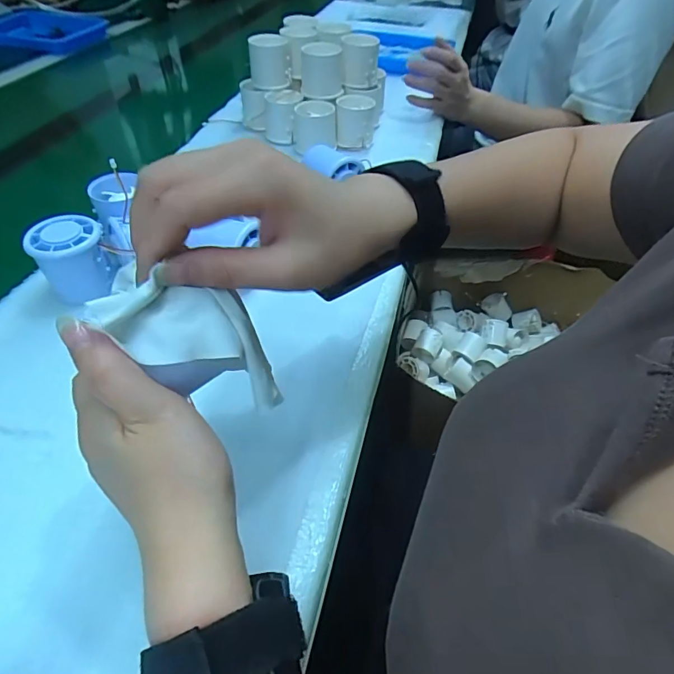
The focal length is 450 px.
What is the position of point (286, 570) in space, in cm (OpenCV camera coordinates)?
(-2.8, 13.1, 25.0)

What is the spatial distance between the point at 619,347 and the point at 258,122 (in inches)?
22.58

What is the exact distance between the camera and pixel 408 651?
0.507 feet

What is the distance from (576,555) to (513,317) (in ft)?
3.333

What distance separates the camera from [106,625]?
0.230 m

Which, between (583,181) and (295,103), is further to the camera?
(295,103)

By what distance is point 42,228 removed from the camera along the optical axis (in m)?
0.364

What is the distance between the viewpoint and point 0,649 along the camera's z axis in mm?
222

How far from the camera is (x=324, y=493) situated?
28.3 centimetres

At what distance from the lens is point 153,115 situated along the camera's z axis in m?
1.227

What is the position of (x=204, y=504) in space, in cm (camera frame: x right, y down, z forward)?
(-5.1, 6.4, 17.2)

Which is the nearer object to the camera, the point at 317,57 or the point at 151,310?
the point at 151,310

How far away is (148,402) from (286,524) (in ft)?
0.442

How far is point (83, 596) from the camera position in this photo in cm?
23.8

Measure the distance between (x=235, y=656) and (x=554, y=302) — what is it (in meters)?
1.041

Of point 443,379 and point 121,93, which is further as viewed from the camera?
point 121,93

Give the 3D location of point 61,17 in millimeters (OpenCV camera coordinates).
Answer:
(-598, -694, 970)

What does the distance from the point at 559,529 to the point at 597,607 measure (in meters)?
0.025

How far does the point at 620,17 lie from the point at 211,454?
0.834 metres

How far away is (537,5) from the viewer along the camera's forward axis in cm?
80.6

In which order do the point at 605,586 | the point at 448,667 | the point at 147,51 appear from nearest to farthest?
the point at 605,586 < the point at 448,667 < the point at 147,51

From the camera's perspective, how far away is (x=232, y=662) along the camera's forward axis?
0.491 feet

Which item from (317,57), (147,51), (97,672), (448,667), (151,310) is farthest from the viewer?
(147,51)
